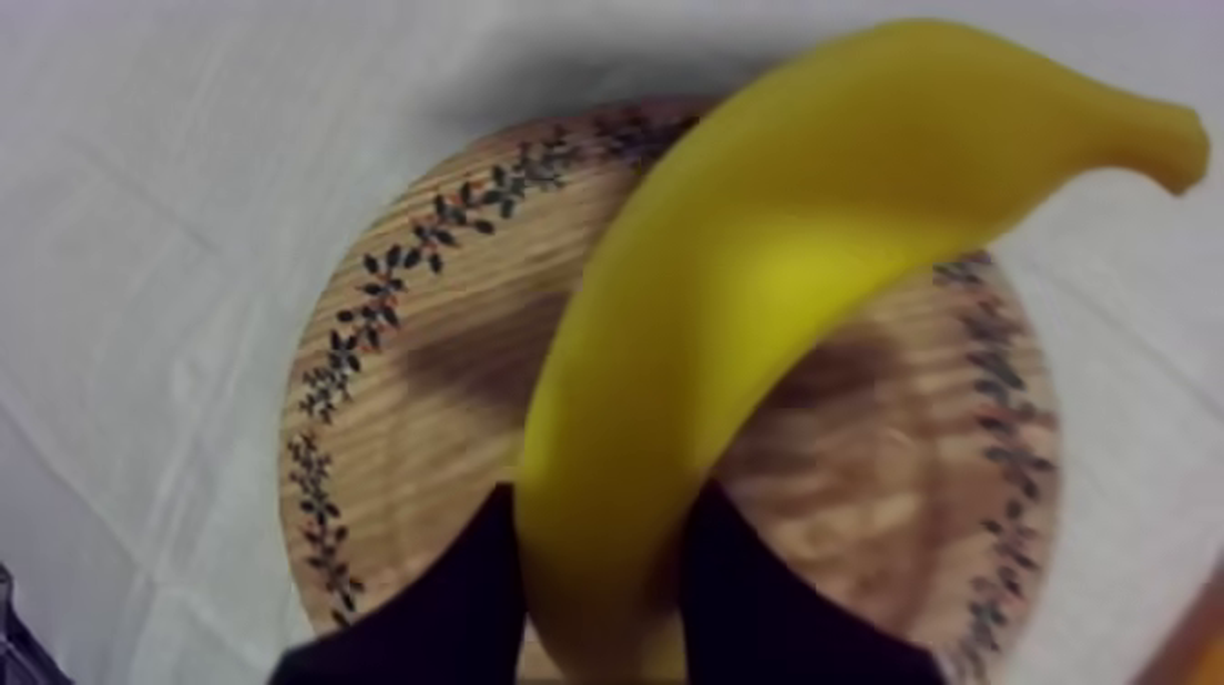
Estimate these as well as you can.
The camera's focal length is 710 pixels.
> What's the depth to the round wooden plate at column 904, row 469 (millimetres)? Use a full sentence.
The distance from the camera to the round wooden plate at column 904, row 469 is 240 millimetres.
